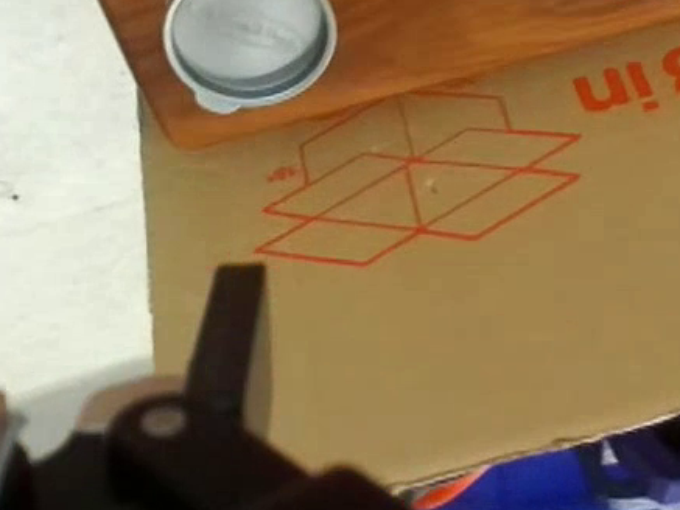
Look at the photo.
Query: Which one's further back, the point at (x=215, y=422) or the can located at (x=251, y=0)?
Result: the can located at (x=251, y=0)
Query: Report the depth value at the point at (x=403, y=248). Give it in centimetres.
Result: 50.0 centimetres
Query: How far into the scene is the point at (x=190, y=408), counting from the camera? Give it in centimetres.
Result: 11.9 centimetres
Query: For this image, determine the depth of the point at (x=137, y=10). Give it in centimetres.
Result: 48.3 centimetres
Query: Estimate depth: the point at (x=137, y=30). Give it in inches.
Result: 19.3 inches
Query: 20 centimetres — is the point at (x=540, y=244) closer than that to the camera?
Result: no
